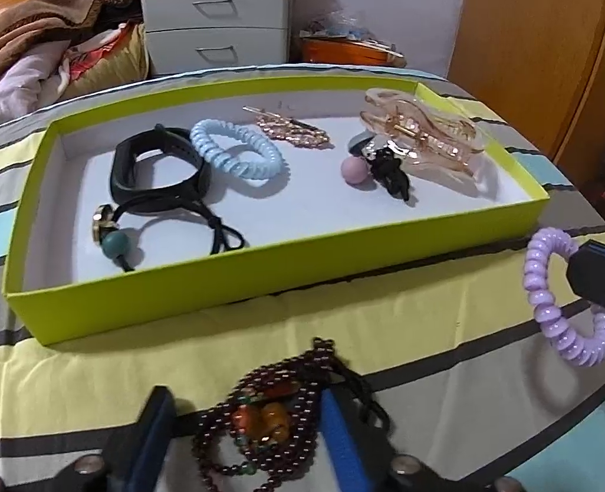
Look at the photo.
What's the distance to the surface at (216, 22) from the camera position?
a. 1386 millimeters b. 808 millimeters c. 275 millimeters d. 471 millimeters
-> b
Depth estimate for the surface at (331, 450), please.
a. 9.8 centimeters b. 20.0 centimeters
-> a
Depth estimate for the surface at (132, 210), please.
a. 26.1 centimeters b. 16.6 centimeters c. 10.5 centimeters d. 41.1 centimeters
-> b
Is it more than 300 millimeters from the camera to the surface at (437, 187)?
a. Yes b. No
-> b
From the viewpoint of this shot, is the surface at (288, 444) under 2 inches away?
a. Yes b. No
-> b
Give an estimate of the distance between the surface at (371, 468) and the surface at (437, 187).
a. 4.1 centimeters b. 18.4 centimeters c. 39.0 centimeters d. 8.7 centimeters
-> b
